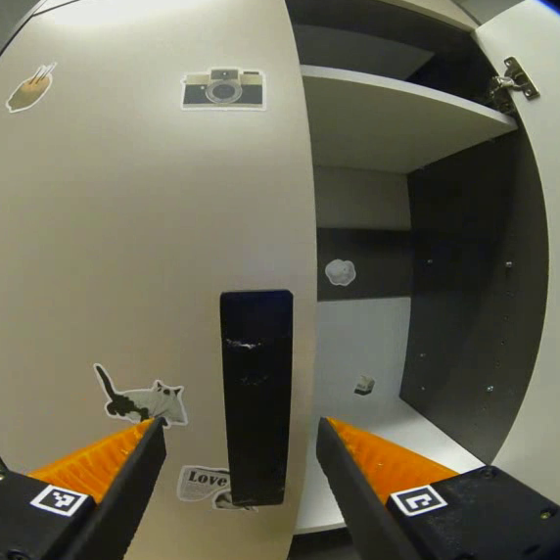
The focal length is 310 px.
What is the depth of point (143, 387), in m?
0.164
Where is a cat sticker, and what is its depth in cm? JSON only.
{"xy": [140, 400], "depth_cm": 16.5}
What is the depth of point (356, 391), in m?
0.488
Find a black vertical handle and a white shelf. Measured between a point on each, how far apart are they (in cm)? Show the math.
Black vertical handle: pixel (256, 396), depth ~ 12.6 cm
White shelf: pixel (390, 116), depth ~ 24.3 cm
Offset across the image ~ 28.4 cm
Depth offset = 24.3 - 12.6 = 11.7 cm
Total distance = sqrt(offset across the image**2 + depth offset**2) = sqrt(28.4**2 + 11.7**2) = 30.7 cm
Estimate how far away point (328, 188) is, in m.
0.455
